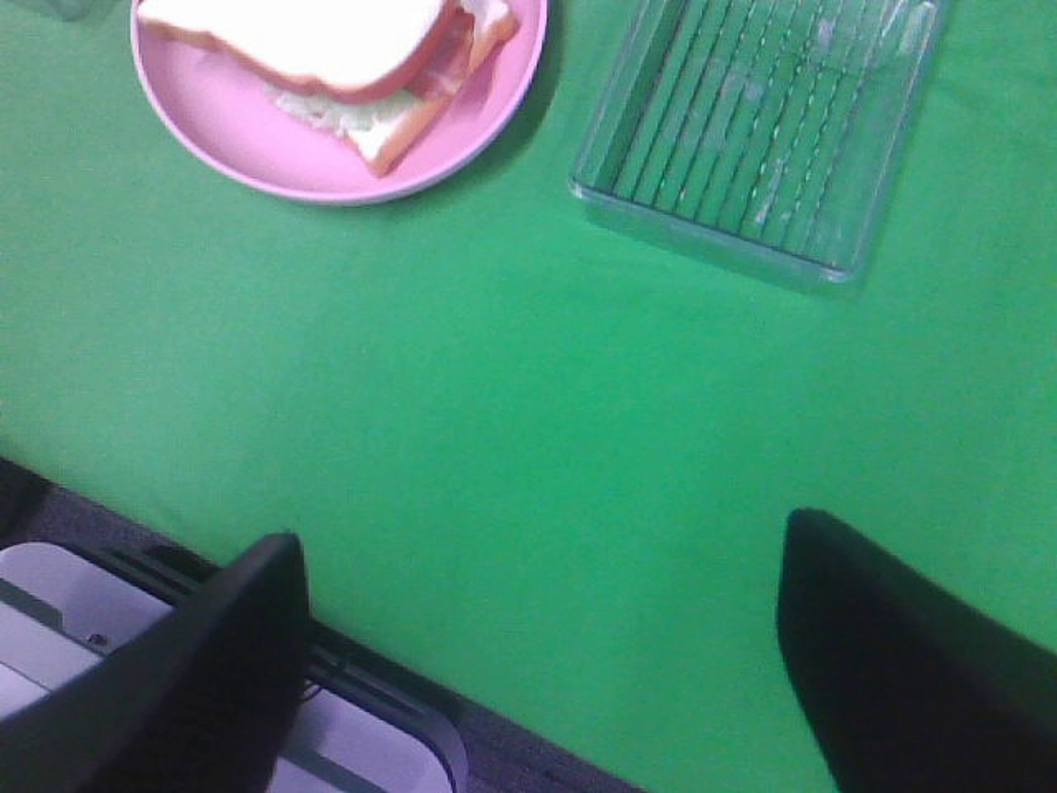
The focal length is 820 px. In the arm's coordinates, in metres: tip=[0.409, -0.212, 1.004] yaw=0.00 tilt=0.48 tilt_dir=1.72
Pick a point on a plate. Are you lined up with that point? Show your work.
Plate: at (218, 108)
Going straight down, the gripper lands at: (557, 494)
Error right in the picture ≈ -0.173 m
Error up in the picture ≈ 0.193 m
Picture right, in the arm's axes = (cos(yaw), sin(yaw)) = (cos(0.00), sin(0.00)) = (1.000, 0.000)
Picture up, in the arm's axes = (-sin(yaw), cos(yaw)) = (0.000, 1.000)
Move = error right × picture right + error up × picture up = -0.173 × (1.000, 0.000) + 0.193 × (0.000, 1.000) = (-0.173, 0.193) m
Target = tip + move = (0.409, -0.212) + (-0.173, 0.193) = (0.236, -0.019) m
Length of the move = √((-0.173)² + 0.193²) = 0.259 m
Lined up (within 0.02 m)? 0.259 ≥ 0.02, so no
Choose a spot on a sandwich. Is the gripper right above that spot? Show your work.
Sandwich: at (369, 70)
Going straight down, the gripper lands at: (557, 494)
Error right in the picture ≈ -0.086 m
Error up in the picture ≈ 0.193 m
Picture right, in the arm's axes = (cos(yaw), sin(yaw)) = (cos(0.00), sin(0.00)) = (1.000, 0.000)
Picture up, in the arm's axes = (-sin(yaw), cos(yaw)) = (0.000, 1.000)
Move = error right × picture right + error up × picture up = -0.086 × (1.000, 0.000) + 0.193 × (0.000, 1.000) = (-0.086, 0.193) m
Target = tip + move = (0.409, -0.212) + (-0.086, 0.193) = (0.323, -0.019) m
Length of the move = √((-0.086)² + 0.193²) = 0.211 m
Lined up (within 0.02 m)? 0.211 ≥ 0.02, so no
